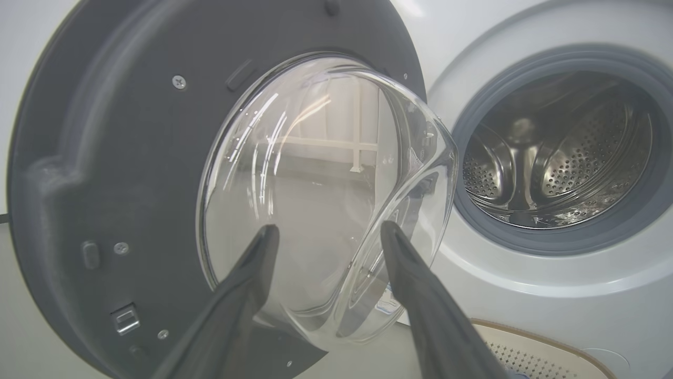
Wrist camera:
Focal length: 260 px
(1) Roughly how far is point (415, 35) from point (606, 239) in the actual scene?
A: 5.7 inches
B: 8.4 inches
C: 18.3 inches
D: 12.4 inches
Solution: C
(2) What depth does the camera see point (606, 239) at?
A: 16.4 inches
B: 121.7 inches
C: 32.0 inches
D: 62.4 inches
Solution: A
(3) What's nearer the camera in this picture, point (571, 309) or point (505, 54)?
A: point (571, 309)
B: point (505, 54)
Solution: B
